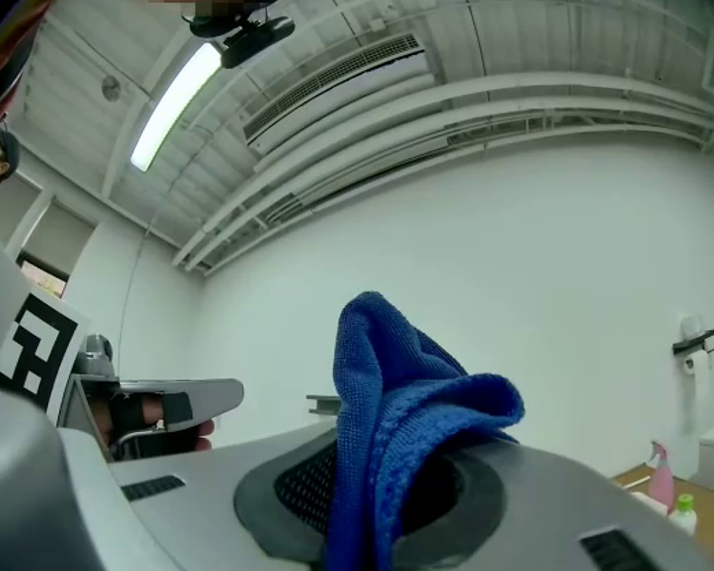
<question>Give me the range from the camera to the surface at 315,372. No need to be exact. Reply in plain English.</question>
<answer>It's 113 cm away.</answer>
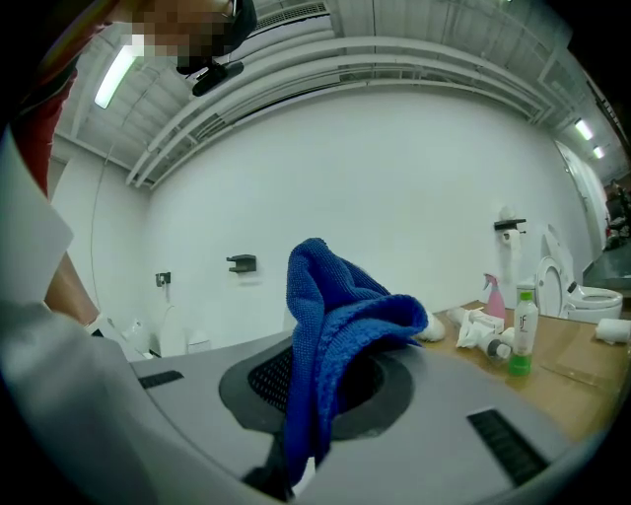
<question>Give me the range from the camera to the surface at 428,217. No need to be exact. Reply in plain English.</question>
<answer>It's 76 cm away.</answer>
